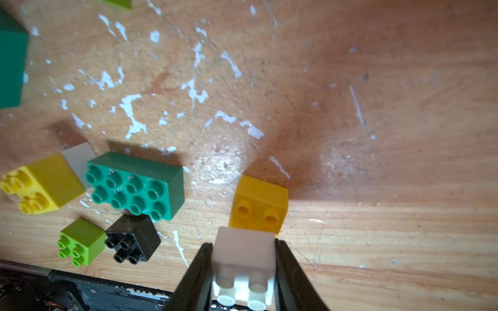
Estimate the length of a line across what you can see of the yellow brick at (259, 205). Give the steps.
Physical size ≈ 3.2 cm
Edges: (233, 200), (287, 212)
Size in pixels = sqrt((287 - 233)^2 + (212 - 200)^2) = 55 px
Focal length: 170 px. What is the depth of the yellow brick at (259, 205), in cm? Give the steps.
Depth = focal length * physical size / size in pixels = 170 * 3.2 / 55 = 9.9 cm
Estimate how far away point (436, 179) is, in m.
0.091
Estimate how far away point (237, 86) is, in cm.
9.7
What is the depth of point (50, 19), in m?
0.108
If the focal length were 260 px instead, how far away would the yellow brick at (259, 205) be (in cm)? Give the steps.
Depth = focal length * physical size / size in pixels = 260 * 3.2 / 55 = 15.1 cm
